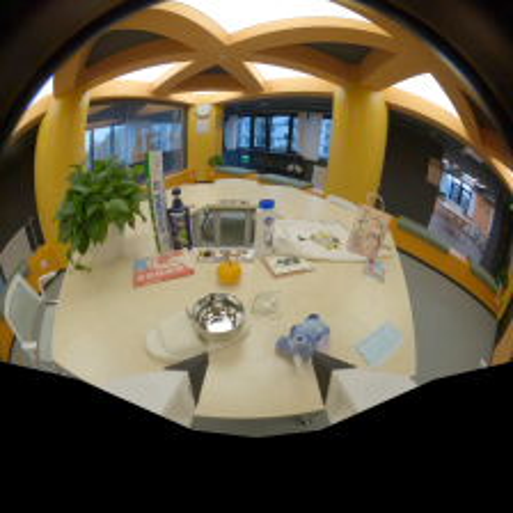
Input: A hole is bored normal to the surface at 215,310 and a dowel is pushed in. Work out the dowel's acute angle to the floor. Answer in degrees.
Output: 30 deg
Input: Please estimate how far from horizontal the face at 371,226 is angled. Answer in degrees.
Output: 72 deg
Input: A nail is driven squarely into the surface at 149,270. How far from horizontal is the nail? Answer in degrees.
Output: 89 deg
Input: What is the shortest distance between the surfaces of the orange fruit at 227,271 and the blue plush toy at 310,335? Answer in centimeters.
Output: 22.7 centimetres
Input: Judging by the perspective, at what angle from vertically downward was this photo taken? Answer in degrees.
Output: 57 deg
